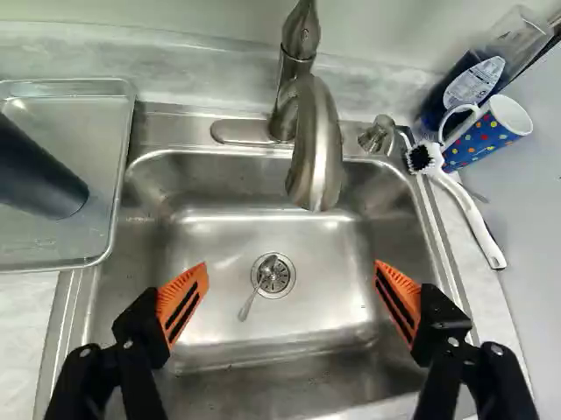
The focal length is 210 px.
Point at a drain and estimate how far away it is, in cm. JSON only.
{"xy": [275, 288], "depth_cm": 52.3}
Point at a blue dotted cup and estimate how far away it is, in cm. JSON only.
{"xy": [495, 124], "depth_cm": 33.6}
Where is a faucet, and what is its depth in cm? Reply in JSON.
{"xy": [304, 118], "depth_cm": 17.4}
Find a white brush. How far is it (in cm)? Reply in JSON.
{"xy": [425, 159], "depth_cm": 40.8}
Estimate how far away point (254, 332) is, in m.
0.48
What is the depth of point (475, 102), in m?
0.38
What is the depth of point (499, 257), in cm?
38.7
